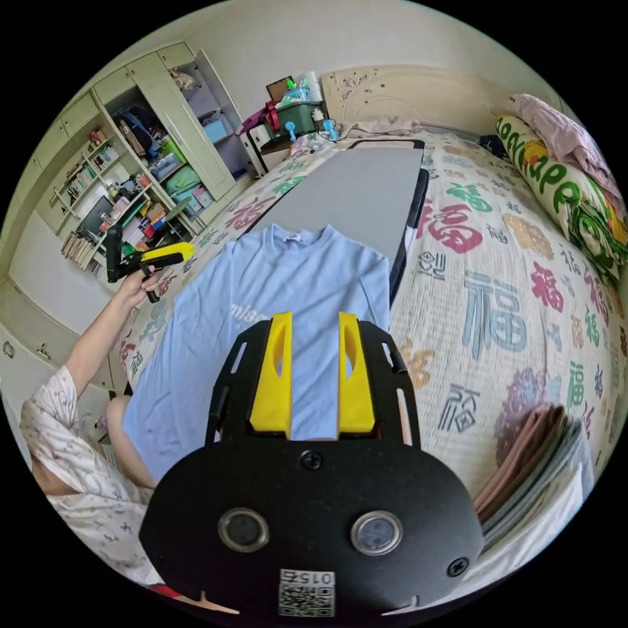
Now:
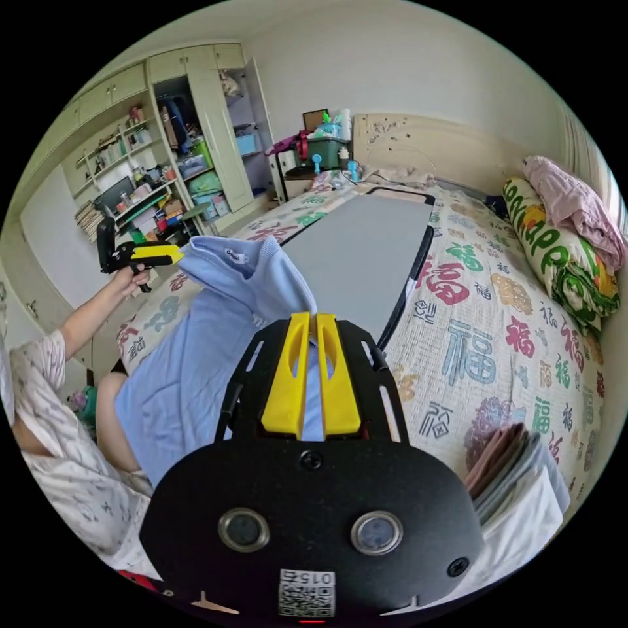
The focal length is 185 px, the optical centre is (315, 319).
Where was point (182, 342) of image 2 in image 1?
[169, 348]
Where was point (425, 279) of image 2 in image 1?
[427, 225]
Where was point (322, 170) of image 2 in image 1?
[298, 136]
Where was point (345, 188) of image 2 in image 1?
[325, 147]
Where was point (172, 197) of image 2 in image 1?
[152, 202]
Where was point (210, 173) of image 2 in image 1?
[185, 168]
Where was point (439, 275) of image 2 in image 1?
[443, 219]
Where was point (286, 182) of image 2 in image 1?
[264, 156]
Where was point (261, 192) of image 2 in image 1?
[243, 174]
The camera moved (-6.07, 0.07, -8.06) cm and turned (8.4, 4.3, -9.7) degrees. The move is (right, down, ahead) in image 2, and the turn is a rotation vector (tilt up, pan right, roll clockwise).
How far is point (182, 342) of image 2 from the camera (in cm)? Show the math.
In image 1: (169, 348)
Lens distortion: too large to triangulate
Depth ≈ 45.3 cm
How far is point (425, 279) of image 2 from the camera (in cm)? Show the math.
In image 1: (427, 225)
Lens distortion: too large to triangulate
Depth ≈ 49.2 cm
